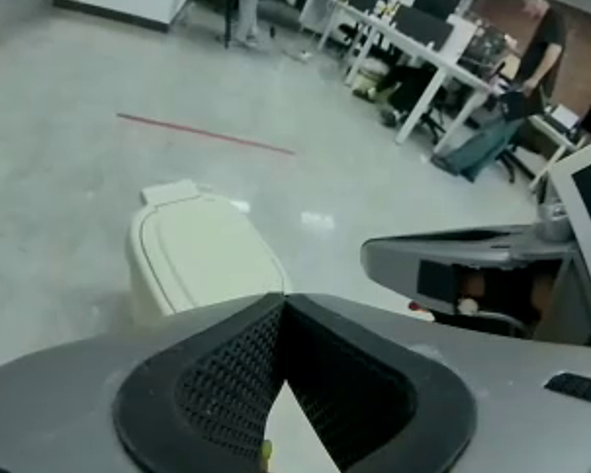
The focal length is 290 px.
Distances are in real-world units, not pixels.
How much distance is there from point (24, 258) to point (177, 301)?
0.595 meters

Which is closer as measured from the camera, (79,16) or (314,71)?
(79,16)

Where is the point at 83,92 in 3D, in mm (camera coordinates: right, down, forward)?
(-1008, -623, 1081)

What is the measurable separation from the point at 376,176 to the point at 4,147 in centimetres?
178.0

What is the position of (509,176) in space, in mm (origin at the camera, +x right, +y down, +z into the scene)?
(2546, -572, 3088)

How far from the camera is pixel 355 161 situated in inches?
67.73

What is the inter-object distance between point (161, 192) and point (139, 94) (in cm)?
114.1

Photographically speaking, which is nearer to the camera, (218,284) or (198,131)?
(218,284)

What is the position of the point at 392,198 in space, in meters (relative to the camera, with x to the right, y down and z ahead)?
(0.536, -0.196, 1.607)

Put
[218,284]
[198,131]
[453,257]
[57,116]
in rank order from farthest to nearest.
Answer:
[198,131] > [57,116] > [218,284] > [453,257]

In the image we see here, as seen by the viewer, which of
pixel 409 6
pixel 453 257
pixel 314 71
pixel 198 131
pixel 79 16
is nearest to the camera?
pixel 453 257

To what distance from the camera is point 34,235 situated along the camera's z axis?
66.7 cm

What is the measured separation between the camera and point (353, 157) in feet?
5.708

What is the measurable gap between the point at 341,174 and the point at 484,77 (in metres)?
1.565

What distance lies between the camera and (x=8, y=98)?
0.847 metres

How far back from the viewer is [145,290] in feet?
1.337

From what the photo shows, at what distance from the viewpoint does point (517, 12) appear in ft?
10.827

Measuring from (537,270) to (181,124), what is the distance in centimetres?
141.0

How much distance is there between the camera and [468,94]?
2264mm

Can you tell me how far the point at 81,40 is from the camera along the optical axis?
1.346 metres

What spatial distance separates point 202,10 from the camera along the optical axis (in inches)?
110.92

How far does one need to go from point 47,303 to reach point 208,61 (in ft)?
6.297

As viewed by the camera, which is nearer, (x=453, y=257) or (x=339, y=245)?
(x=453, y=257)
